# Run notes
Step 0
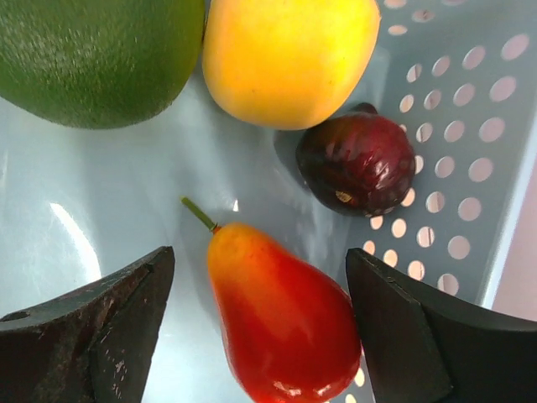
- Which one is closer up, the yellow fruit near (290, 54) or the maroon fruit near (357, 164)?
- The yellow fruit
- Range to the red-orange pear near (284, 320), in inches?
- 4.2 in
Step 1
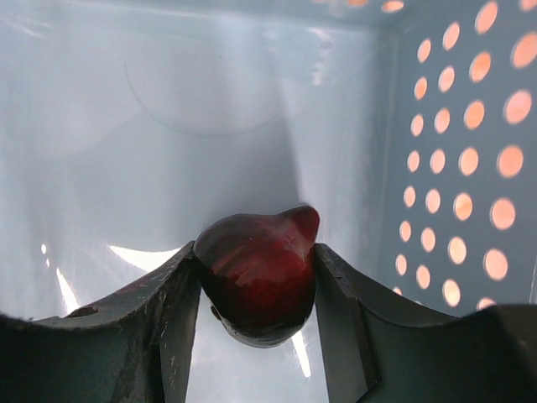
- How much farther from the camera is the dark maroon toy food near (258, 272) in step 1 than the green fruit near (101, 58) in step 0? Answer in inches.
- 0.8 in
